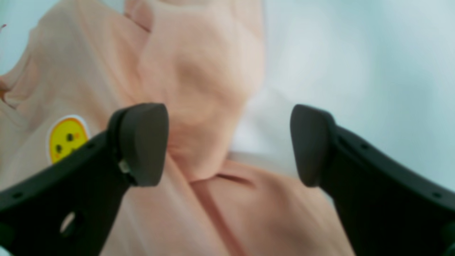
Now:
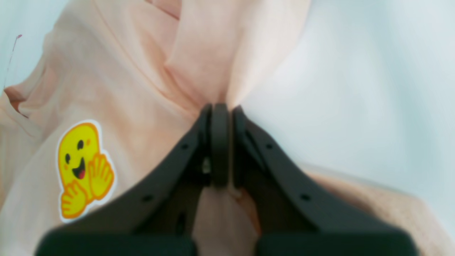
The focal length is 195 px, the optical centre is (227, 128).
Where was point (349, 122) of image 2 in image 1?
[277, 131]
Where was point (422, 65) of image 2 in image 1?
[324, 95]
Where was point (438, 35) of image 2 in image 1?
[335, 76]
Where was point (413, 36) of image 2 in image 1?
[321, 74]
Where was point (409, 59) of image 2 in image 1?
[317, 90]
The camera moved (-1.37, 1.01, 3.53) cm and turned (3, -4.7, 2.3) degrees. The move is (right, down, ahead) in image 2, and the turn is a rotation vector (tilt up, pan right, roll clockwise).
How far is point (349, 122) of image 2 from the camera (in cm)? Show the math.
In image 1: (277, 131)
Lens distortion: small
Corrected for the turn = (277, 131) rotated by (-3, 4.7, -2.3) degrees = (295, 139)
Disparity in x = 295 − 349 = -54 px
Pixels from centre = 295 − 227 = 68 px
Depth = (focal length × move right − pixels from centre × move ahead) ÷ disparity = (195 × (-1.37) − 68 × 3.53) ÷ (-54) = (-267.15 − 240.04) ÷ (-54) = -507.19 ÷ (-54) = 9.4 cm
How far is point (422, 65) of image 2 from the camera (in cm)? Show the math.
In image 1: (324, 95)
Lens distortion: small
Corrected for the turn = (324, 95) rotated by (-3, 4.7, -2.3) degrees = (343, 100)
Disparity in x = 343 − 422 = -79 px
Pixels from centre = 343 − 227 = 116 px
Depth = (focal length × move right − pixels from centre × move ahead) ÷ disparity = (195 × (-1.37) − 116 × 3.53) ÷ (-79) = (-267.15 − 409.48) ÷ (-79) = -676.63 ÷ (-79) = 8.6 cm
